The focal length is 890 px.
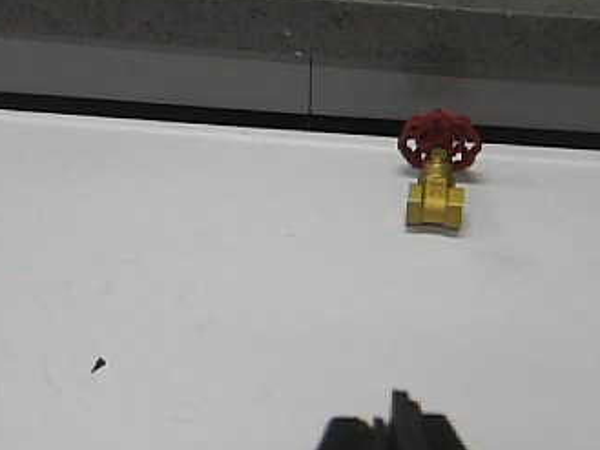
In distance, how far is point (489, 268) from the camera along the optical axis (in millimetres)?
506

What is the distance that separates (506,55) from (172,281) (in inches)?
10.06

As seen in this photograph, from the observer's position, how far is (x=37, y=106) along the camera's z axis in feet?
2.110

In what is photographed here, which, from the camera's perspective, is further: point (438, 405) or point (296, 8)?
point (296, 8)

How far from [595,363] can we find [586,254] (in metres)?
0.091

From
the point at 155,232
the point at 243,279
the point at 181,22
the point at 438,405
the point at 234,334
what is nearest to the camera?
the point at 438,405

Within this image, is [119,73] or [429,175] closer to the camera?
[429,175]

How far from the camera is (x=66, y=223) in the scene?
0.542 meters

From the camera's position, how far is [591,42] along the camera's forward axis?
556 millimetres

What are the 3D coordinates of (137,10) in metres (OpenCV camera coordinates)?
(-0.100, -0.134, 0.582)

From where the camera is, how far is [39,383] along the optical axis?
440mm

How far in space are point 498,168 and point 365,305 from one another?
16.3 cm

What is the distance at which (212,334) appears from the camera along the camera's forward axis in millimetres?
465

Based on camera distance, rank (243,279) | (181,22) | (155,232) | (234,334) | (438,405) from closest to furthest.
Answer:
(438,405) → (234,334) → (243,279) → (155,232) → (181,22)

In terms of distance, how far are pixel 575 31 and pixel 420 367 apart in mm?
247

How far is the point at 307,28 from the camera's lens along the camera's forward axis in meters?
0.575

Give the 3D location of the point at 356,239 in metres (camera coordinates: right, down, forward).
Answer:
(0.033, 0.009, 0.528)

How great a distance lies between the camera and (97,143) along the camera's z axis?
610 millimetres

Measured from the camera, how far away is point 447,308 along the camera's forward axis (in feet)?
1.571

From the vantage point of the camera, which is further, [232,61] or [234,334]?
[232,61]

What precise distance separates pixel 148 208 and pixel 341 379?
18.2 centimetres

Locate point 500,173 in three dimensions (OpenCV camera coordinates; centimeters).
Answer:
(13.2, -3.4, 58.2)
